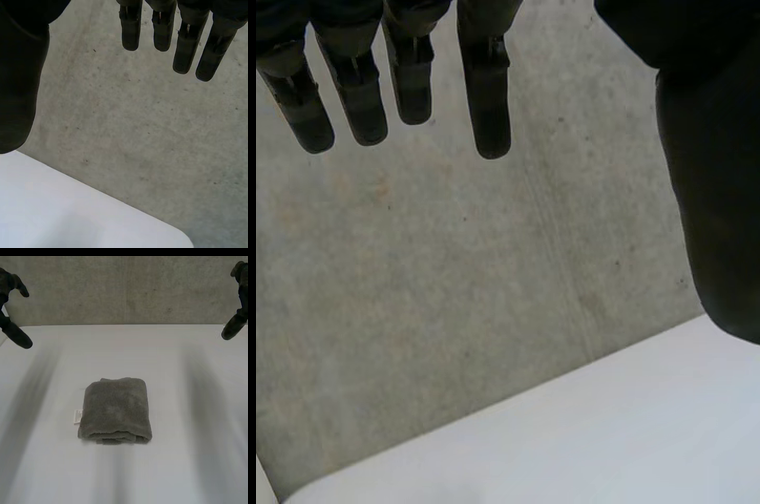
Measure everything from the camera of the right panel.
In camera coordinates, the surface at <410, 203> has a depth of 26.0 inches.
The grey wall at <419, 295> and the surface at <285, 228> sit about 9.1 inches from each other.
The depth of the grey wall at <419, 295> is 26.5 inches.
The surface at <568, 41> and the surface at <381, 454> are 30.0 inches apart.
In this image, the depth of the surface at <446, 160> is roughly 26.4 inches.
